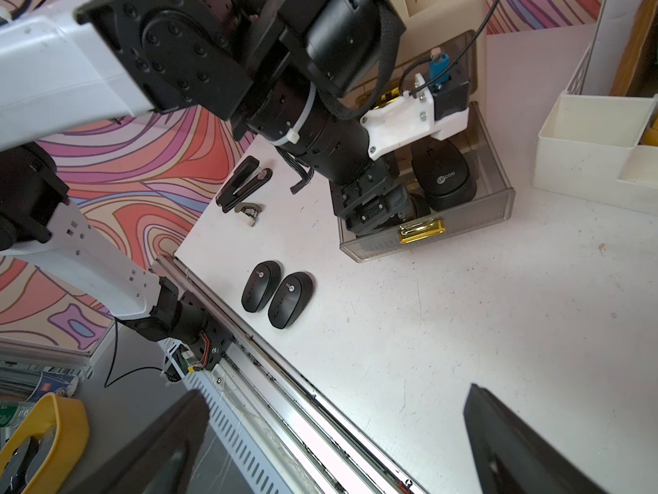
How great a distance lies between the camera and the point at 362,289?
440mm

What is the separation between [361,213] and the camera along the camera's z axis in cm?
28.9

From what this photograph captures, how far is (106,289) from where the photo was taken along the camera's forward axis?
1.307 feet

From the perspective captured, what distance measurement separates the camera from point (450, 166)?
0.343 meters

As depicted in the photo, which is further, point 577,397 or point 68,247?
point 68,247

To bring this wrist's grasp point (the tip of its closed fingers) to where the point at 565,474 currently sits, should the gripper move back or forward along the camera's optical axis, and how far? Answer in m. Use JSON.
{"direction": "back", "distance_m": 0.041}

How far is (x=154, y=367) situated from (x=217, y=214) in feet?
1.140

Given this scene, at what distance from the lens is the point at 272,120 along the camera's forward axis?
0.698 ft

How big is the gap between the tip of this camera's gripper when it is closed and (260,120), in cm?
19.0

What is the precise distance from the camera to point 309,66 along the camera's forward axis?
0.189m

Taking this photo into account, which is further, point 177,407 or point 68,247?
point 68,247

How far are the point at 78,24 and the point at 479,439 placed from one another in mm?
263

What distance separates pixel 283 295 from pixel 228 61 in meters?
0.356

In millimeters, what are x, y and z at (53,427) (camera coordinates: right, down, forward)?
(-571, 351, 598)

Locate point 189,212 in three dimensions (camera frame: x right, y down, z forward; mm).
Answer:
(-389, -92, 792)

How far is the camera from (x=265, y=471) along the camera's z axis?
385mm

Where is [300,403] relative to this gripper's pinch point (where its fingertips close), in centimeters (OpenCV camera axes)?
(-4.5, 16.5, 31.7)

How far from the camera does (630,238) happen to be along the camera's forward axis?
0.308 m

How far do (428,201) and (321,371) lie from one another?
0.904 ft

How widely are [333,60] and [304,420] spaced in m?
0.407

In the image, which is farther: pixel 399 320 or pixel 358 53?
pixel 399 320

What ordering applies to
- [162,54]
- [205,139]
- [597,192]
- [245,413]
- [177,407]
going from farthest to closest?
[205,139]
[245,413]
[597,192]
[162,54]
[177,407]

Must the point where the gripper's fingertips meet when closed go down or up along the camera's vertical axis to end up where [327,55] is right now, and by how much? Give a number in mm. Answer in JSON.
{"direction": "up", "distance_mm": 169}

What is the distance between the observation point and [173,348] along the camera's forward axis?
57.5 cm

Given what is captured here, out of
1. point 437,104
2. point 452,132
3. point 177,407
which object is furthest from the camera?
point 452,132

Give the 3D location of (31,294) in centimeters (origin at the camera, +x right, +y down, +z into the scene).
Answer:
(-62.1, 9.2, 60.4)

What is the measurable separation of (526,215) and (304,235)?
369 mm
